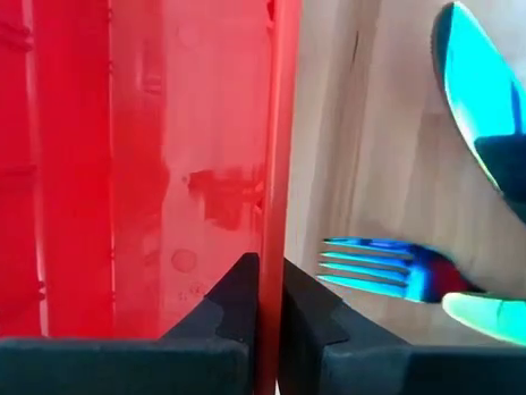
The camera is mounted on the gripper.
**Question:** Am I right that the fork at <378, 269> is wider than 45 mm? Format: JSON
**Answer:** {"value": false}

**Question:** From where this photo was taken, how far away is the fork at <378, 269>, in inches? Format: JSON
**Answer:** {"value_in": 6.4}

